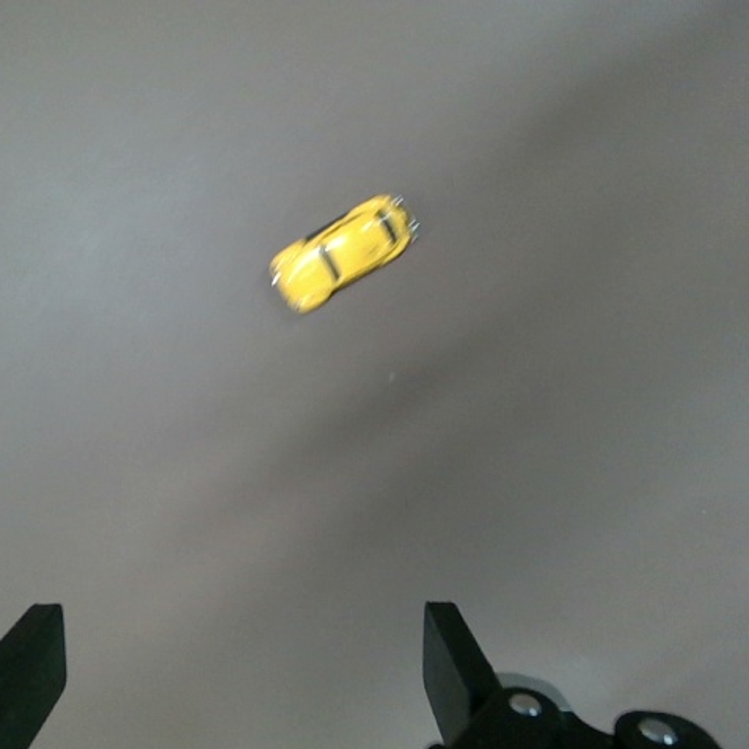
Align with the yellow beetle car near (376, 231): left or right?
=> right
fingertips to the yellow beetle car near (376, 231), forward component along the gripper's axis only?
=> around 311 millimetres
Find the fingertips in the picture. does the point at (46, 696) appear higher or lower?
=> lower
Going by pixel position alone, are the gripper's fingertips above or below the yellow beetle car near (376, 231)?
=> below
